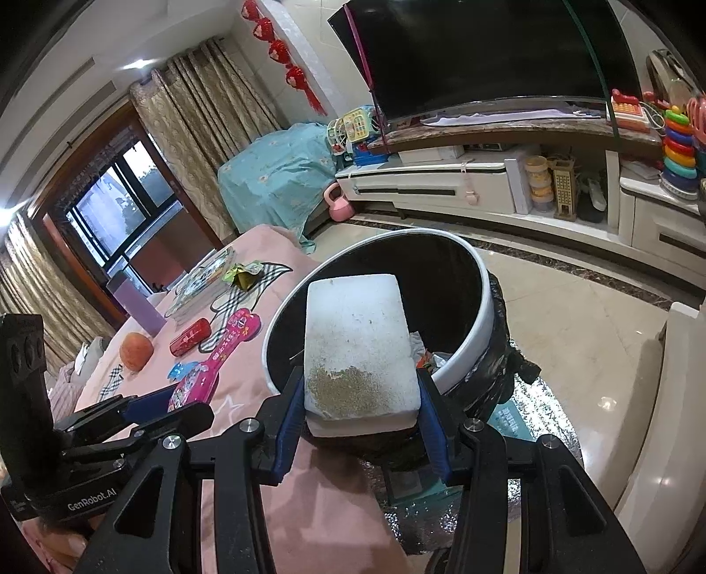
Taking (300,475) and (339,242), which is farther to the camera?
(339,242)

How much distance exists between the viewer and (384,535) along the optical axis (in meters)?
0.14

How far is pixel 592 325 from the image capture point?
1.753 feet

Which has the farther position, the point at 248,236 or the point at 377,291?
the point at 248,236

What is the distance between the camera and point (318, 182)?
1630 mm

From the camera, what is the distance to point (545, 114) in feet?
1.81

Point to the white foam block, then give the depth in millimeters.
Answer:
(359, 349), 113 millimeters

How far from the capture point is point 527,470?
0.06m

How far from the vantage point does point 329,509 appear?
0.14 m

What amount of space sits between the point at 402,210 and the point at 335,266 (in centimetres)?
120.1

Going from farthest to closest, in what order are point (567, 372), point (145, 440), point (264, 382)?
1. point (567, 372)
2. point (264, 382)
3. point (145, 440)

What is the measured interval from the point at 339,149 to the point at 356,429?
1750 mm

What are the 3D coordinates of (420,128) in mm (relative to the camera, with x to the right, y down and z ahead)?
(277, -785, 1017)

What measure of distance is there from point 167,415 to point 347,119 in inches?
64.66

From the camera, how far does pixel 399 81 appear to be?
0.92 m

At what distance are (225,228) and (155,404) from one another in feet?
8.22

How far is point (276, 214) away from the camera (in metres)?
1.59

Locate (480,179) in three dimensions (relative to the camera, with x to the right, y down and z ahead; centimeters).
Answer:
(44.2, -44.7, 84.1)
